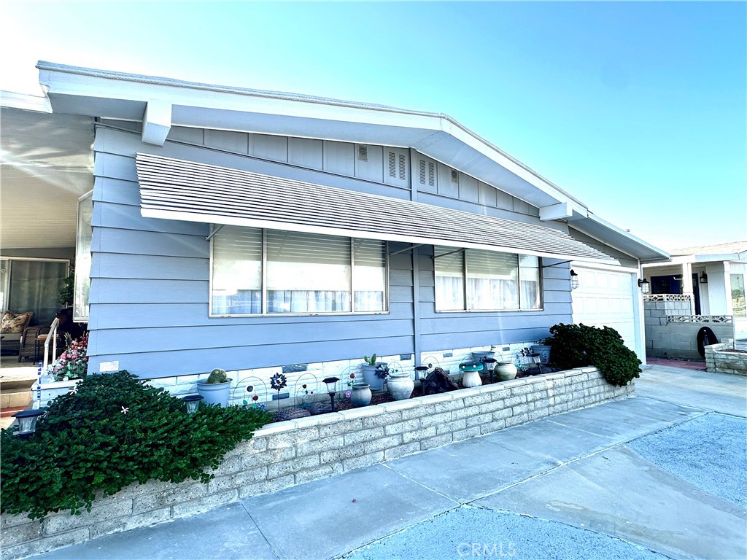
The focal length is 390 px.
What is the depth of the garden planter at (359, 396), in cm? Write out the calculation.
Endpoints: (361, 383), (361, 407)
True size ~ 28.7 cm
Apparent size = 407 - 383 = 24 px
Distance from the camera = focal length * true size / apparent size = 390 * 28.7 / 24 = 466.4 cm
